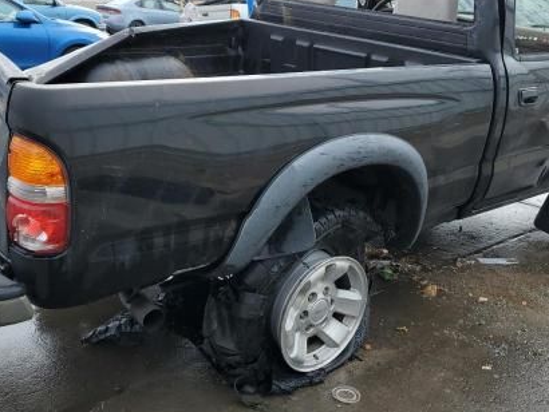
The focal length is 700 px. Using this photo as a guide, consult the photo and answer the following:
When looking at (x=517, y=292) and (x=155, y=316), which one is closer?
(x=155, y=316)

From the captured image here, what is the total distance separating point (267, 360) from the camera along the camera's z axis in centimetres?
309

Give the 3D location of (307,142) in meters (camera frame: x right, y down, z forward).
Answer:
(0.13, -0.25, 2.77)

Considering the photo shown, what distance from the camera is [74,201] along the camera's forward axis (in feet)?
7.22

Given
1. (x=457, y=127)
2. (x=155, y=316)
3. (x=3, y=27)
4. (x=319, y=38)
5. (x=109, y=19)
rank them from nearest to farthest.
(x=155, y=316), (x=457, y=127), (x=319, y=38), (x=3, y=27), (x=109, y=19)

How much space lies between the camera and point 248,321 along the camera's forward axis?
2875 millimetres

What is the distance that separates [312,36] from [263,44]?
425 mm

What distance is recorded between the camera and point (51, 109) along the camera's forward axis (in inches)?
83.8

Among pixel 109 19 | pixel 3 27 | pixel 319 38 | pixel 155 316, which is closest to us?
pixel 155 316

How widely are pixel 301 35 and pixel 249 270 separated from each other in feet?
6.47

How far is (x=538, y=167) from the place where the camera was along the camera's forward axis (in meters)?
4.12

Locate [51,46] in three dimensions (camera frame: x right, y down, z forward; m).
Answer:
(-3.19, -2.29, 9.82)

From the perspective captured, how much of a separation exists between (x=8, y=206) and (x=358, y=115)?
1456mm

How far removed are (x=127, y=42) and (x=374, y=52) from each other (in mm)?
1419

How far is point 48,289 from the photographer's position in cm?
226

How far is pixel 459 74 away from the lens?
11.1 ft

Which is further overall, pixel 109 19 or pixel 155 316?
pixel 109 19

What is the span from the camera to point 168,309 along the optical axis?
9.84 feet

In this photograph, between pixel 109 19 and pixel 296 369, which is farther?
pixel 109 19

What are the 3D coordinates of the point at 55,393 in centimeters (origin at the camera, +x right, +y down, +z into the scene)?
(-96, 82, 302)

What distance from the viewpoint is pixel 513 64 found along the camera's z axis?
366 centimetres

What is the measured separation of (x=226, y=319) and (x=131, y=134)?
3.27 ft

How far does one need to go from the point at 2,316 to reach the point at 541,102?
300 centimetres
